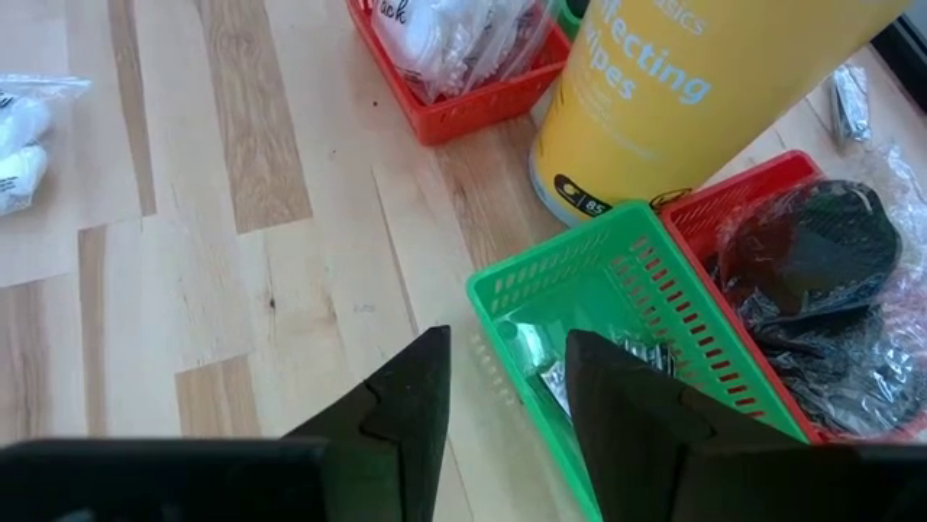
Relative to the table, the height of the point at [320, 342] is 0.0 inches.
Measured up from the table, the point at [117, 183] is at 0.0 inches.
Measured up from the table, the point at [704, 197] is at 2.2 inches.
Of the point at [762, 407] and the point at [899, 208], the point at [899, 208] is higher.
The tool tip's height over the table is 6.6 inches.
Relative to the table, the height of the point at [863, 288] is 2.9 inches.
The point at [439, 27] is 2.3 inches above the table.
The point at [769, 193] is 1.6 inches above the table.
